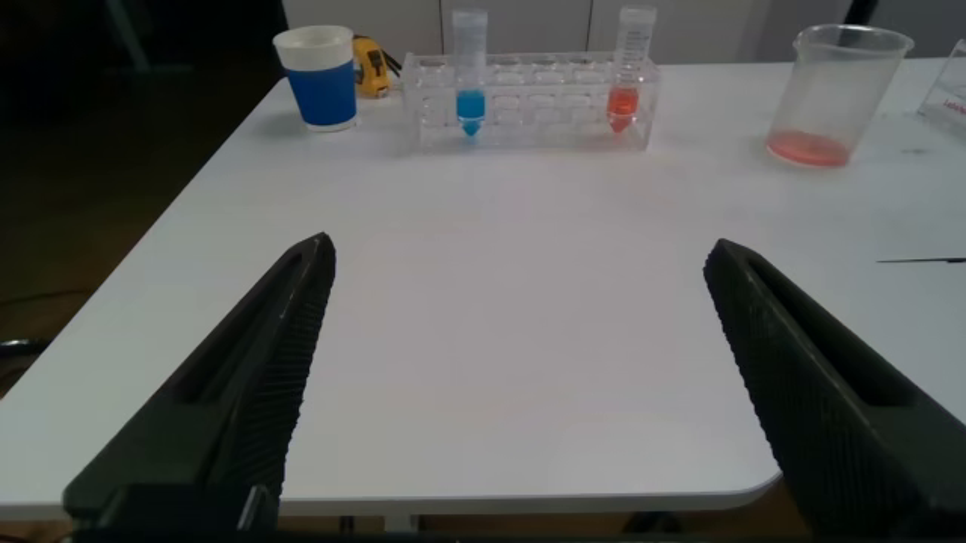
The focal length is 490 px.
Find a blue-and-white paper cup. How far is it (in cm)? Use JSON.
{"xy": [323, 100], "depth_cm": 49.9}
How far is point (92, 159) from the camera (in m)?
2.130
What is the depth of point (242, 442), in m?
0.072
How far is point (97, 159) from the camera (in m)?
2.130
